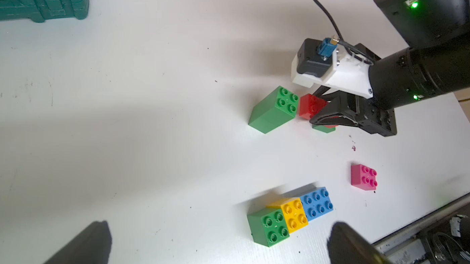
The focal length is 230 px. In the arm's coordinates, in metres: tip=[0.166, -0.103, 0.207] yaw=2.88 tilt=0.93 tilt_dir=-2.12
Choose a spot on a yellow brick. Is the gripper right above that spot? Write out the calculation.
Yellow brick: pixel (291, 205)
Going straight down, the gripper lands at: (162, 220)
Offset right in the picture ≈ 0.152 m
Offset up in the picture ≈ 0.014 m
Picture right, in the arm's axes = (cos(yaw), sin(yaw)) = (cos(2.88), sin(2.88)) = (-0.966, 0.259)
Picture up, in the arm's axes = (-sin(yaw), cos(yaw)) = (-0.259, -0.966)
Move = offset right * picture right + offset up * picture up = 0.152 * (-0.966, 0.259) + 0.014 * (-0.259, -0.966) = (-0.150, 0.026) m
Target = tip + move = (0.166, -0.103) + (-0.150, 0.026) = (0.016, -0.077) m
Length of the move = sqrt((-0.150)^2 + 0.026^2) = 0.152 m
Lined up (within 0.02 m)? 0.152 >= 0.02, so no
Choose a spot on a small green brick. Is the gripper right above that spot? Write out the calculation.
Small green brick: pixel (320, 128)
Going straight down, the gripper lands at: (162, 220)
Offset right in the picture ≈ 0.245 m
Offset up in the picture ≈ 0.127 m
Picture right, in the arm's axes = (cos(yaw), sin(yaw)) = (cos(2.88), sin(2.88)) = (-0.966, 0.259)
Picture up, in the arm's axes = (-sin(yaw), cos(yaw)) = (-0.259, -0.966)
Move = offset right * picture right + offset up * picture up = 0.245 * (-0.966, 0.259) + 0.127 * (-0.259, -0.966) = (-0.270, -0.059) m
Target = tip + move = (0.166, -0.103) + (-0.270, -0.059) = (-0.104, -0.162) m
Length of the move = sqrt((-0.270)^2 + (-0.059)^2) = 0.276 m
Lined up (within 0.02 m)? 0.276 >= 0.02, so no
